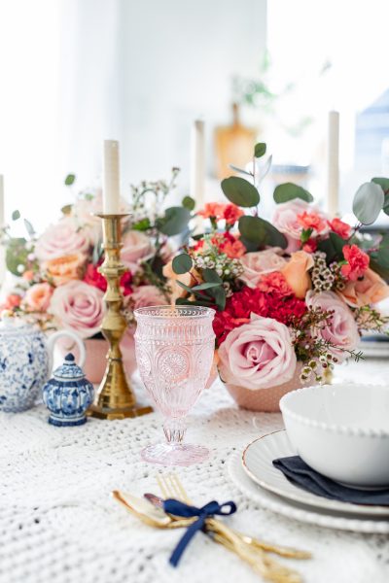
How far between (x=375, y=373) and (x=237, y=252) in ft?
1.43

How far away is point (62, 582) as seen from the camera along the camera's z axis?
1.93 feet

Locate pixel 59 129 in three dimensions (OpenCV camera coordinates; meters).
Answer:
(-0.61, -0.73, 3.22)

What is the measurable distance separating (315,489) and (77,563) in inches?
9.2

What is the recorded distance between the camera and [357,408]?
82 cm

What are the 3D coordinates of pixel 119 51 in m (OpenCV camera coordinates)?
(-0.41, -1.32, 3.90)

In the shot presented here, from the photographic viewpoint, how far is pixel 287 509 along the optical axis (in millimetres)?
650

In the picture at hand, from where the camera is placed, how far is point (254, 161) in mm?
1067

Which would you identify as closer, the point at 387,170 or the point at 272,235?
the point at 272,235

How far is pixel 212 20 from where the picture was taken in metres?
4.38

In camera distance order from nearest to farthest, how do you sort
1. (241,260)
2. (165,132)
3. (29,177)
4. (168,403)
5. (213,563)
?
(213,563)
(168,403)
(241,260)
(29,177)
(165,132)

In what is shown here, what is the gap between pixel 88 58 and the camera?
3410 mm

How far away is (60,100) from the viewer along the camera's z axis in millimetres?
3217

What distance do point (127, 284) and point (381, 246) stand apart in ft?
1.39

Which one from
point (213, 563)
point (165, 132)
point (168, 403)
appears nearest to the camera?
point (213, 563)

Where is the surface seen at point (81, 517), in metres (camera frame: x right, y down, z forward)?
(-0.11, 0.22, 0.71)

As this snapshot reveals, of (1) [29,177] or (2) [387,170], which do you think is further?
(2) [387,170]

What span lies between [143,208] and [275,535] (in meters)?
0.76

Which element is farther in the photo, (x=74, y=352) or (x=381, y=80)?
(x=381, y=80)

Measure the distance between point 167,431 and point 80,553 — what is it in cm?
31

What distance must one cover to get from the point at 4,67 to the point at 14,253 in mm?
1878

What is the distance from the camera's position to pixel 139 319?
35.5 inches

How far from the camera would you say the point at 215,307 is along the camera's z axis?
1047 millimetres
